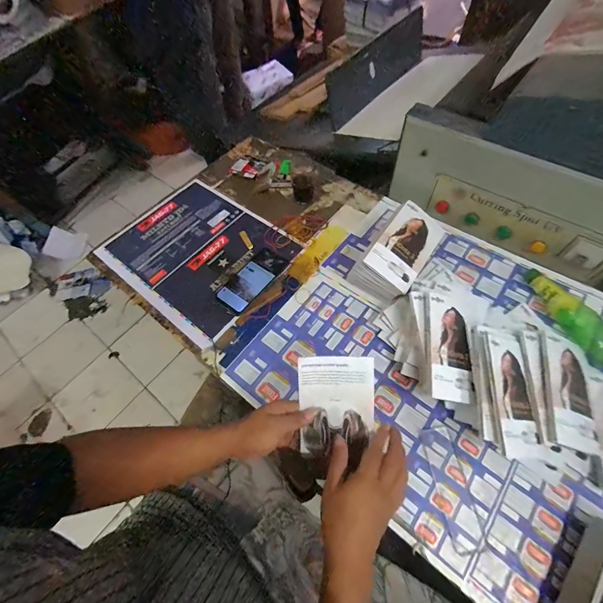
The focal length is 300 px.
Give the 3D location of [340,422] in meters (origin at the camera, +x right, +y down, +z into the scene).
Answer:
(0.054, 0.165, 0.409)

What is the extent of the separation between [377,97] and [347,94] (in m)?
0.203

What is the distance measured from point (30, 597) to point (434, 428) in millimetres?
557

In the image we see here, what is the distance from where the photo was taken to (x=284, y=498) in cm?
47.7

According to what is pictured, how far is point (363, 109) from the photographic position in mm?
1119

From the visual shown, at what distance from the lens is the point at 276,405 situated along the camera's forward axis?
0.413 meters

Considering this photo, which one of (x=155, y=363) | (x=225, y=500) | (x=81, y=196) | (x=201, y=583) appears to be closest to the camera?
(x=201, y=583)

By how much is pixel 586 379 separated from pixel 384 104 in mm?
1081

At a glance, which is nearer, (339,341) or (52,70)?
(339,341)

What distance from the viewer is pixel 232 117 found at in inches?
86.48

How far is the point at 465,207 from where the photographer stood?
0.722 m

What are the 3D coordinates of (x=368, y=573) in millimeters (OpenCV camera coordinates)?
(73, 296, 326)

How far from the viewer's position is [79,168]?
1.823 meters

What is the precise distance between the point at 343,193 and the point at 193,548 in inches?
31.00

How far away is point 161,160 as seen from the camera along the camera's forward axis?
205.7 centimetres

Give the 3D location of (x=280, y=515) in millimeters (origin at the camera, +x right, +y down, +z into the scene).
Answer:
(-32, 328, 458)

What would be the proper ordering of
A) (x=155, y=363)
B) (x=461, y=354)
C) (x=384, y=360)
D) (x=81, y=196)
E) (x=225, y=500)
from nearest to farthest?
(x=225, y=500) → (x=461, y=354) → (x=384, y=360) → (x=155, y=363) → (x=81, y=196)

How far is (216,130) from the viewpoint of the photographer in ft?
7.004

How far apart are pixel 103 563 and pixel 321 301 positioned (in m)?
0.510

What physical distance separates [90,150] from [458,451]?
93.29 inches

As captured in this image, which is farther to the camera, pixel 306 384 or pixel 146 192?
pixel 146 192

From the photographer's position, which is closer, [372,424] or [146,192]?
[372,424]

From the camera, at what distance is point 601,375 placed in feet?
1.679
